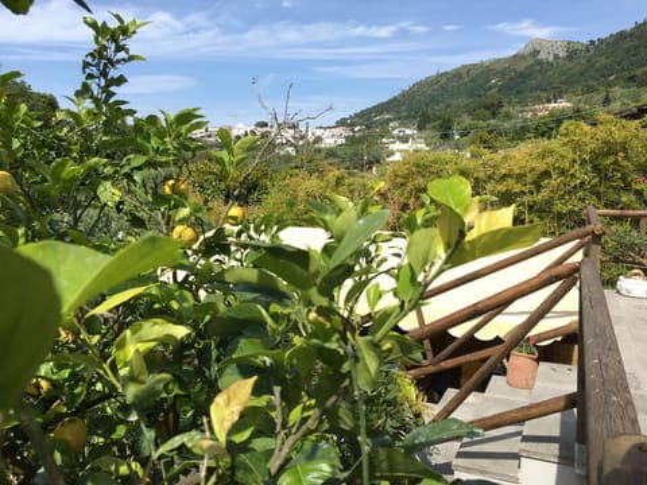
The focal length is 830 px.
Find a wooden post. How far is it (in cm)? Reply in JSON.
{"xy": [507, 346], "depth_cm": 490.6}
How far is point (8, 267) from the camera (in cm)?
234.6
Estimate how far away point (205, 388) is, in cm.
317.3
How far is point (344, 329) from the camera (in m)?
2.765
